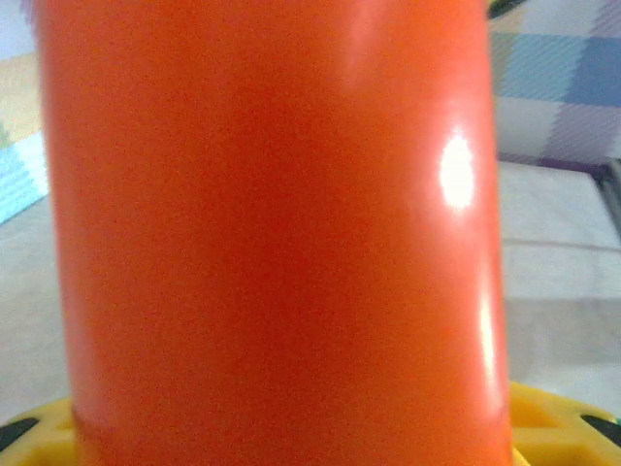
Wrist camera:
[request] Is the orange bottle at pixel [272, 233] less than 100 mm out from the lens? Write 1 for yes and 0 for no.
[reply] 1
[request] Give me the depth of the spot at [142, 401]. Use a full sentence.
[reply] The spot at [142, 401] has a depth from the camera of 52 mm.
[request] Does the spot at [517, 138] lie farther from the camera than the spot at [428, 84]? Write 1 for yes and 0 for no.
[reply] 1
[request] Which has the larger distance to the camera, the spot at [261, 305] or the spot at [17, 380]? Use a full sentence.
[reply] Looking at the spot at [261, 305] and the spot at [17, 380], the one further back is the spot at [17, 380].
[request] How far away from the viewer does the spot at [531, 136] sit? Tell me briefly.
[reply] The spot at [531, 136] is at a depth of 596 mm.
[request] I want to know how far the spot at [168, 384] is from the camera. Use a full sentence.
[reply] In camera coordinates, the spot at [168, 384] has a depth of 51 mm.
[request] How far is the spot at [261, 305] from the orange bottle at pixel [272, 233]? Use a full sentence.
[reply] Measured point to point, the spot at [261, 305] and the orange bottle at pixel [272, 233] are 9 mm apart.
